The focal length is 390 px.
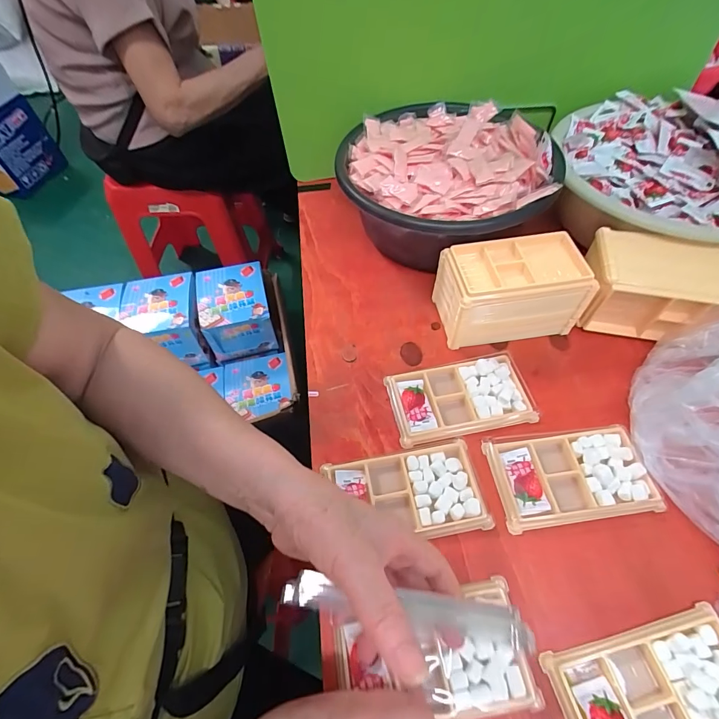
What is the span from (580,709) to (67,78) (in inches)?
44.10

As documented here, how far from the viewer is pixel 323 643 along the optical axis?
0.293 m

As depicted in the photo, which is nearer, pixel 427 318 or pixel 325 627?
pixel 325 627

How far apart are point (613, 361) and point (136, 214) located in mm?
1093

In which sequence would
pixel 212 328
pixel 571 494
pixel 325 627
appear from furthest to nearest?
pixel 212 328, pixel 571 494, pixel 325 627

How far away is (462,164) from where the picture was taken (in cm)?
46.8

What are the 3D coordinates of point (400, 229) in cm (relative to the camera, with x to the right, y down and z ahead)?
(4.7, -14.8, 44.6)

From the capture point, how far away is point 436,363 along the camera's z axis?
0.425m

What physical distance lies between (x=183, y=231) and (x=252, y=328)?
791mm

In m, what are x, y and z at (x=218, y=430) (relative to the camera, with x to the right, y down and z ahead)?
(-0.100, 0.051, 0.278)

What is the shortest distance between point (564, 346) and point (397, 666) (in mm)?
366

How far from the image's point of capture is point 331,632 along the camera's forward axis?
0.970ft

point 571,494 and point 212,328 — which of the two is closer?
point 571,494

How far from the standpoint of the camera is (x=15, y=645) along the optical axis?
0.603 ft

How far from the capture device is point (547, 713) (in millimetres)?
269

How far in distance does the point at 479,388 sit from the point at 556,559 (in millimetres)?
161

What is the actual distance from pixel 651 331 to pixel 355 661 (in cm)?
42.7

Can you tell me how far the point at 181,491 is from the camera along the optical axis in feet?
1.182

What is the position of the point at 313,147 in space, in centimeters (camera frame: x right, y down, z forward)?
(-8.4, -39.3, 72.3)

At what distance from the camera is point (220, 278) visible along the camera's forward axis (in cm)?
85.6

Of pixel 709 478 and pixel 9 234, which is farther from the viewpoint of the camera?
pixel 709 478

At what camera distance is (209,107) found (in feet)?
2.264

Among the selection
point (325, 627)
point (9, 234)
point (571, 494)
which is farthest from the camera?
point (571, 494)
